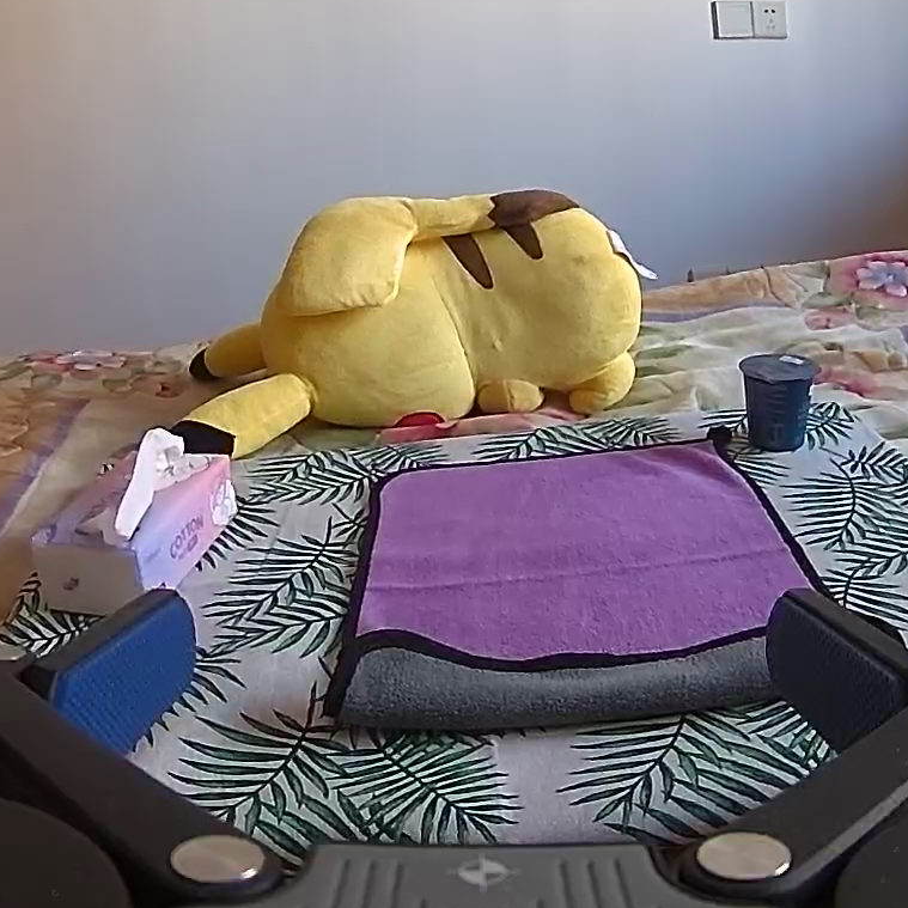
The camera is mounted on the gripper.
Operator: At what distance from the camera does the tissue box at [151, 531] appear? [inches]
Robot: 21.1 in
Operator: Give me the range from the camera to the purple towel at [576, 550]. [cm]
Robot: 57.6 cm
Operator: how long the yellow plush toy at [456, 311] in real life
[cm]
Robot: 38.2 cm
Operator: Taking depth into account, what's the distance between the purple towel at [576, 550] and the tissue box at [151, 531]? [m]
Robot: 0.276 m
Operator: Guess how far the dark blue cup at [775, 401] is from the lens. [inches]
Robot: 27.2 in
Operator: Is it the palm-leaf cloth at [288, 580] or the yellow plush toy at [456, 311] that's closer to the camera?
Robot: the palm-leaf cloth
